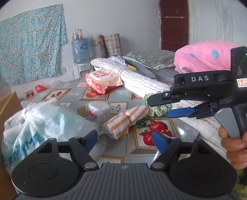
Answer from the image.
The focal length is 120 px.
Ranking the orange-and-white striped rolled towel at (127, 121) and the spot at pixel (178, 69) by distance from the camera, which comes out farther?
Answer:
Between the orange-and-white striped rolled towel at (127, 121) and the spot at pixel (178, 69), the one lying at greater depth is the spot at pixel (178, 69).
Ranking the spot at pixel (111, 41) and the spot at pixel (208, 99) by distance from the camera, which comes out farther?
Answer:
Between the spot at pixel (111, 41) and the spot at pixel (208, 99), the one lying at greater depth is the spot at pixel (111, 41).
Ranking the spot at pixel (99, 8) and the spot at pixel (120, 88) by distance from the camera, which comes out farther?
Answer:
Between the spot at pixel (99, 8) and the spot at pixel (120, 88), the one lying at greater depth is the spot at pixel (99, 8).
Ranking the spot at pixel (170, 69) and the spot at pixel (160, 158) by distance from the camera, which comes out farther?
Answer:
Between the spot at pixel (170, 69) and the spot at pixel (160, 158), the one lying at greater depth is the spot at pixel (170, 69).
